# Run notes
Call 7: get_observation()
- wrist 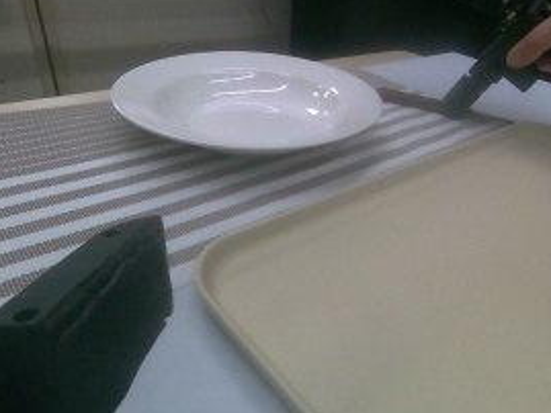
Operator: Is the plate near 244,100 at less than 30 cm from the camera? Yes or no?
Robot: No.
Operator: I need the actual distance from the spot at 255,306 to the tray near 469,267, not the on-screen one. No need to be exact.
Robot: 12 cm.
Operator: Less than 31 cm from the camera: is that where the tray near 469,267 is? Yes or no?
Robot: Yes.
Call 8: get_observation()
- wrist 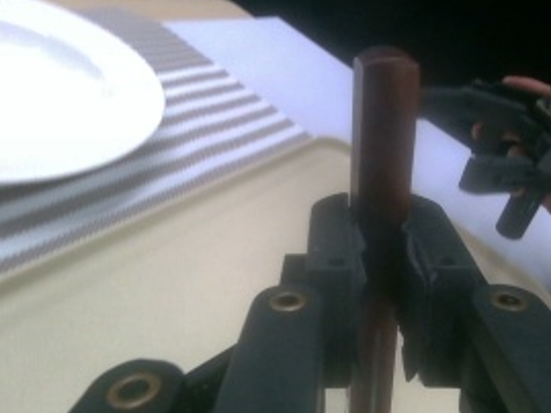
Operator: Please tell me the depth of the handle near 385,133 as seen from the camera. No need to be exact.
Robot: 8 cm.
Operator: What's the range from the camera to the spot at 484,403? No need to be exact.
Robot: 6 cm.
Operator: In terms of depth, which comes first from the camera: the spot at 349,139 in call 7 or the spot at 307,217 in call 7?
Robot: The spot at 307,217 in call 7.
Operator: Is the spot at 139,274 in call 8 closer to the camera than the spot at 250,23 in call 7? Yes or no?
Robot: Yes.
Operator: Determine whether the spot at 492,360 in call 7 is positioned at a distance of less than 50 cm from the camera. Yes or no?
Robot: Yes.
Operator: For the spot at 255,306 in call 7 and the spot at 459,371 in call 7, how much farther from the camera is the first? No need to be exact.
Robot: 3 cm.
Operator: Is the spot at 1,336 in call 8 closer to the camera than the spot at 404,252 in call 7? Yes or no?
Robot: Yes.
